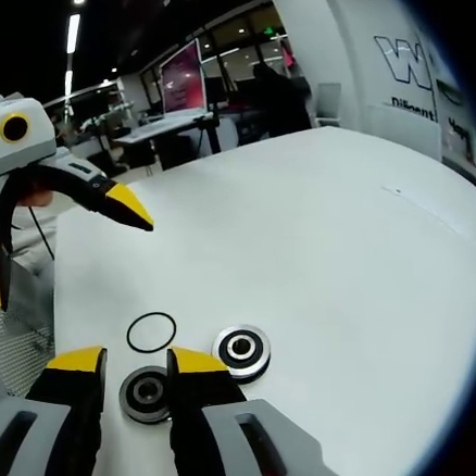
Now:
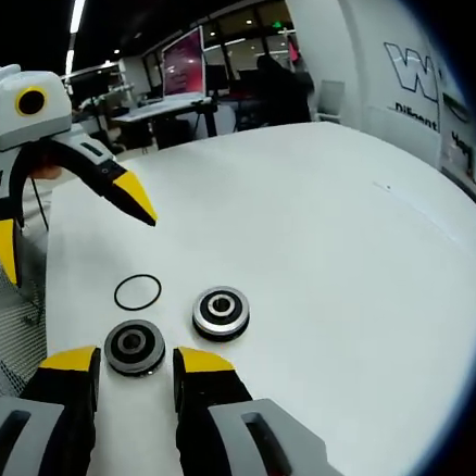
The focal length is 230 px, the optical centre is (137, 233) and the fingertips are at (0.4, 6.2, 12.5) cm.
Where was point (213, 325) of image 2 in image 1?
[234, 369]
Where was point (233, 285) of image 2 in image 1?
[250, 322]
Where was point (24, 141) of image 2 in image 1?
[12, 168]
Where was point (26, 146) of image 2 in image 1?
[14, 172]
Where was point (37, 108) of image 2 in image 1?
[21, 134]
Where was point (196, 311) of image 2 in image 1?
[214, 354]
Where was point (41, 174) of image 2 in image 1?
[32, 200]
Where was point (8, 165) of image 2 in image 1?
out of view
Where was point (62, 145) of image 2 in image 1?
[51, 168]
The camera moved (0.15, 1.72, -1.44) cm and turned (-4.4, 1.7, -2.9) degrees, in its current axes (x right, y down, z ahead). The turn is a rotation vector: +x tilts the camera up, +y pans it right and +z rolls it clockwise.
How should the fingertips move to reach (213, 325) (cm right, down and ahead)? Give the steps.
Match in image 1: (234, 369)
Lens distortion: too large to triangulate
Estimated depth ≈ 14.1 cm
Right of the camera ≈ 5.2 cm
Down from the camera ≈ 6.2 cm
Offset = (right, down, depth) - fingertips = (5.2, 6.2, 14.1) - (0.4, 6.2, 12.5) = (4.8, 0.0, 1.6) cm
Between the fingers? no
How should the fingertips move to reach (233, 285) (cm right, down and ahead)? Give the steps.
Match in image 1: (250, 322)
Lens distortion: too large to triangulate
Estimated depth ≈ 18.6 cm
Right of the camera ≈ 8.4 cm
Down from the camera ≈ 4.6 cm
Offset = (right, down, depth) - fingertips = (8.4, 4.6, 18.6) - (0.4, 6.2, 12.5) = (8.0, -1.6, 6.1) cm
Between the fingers? no
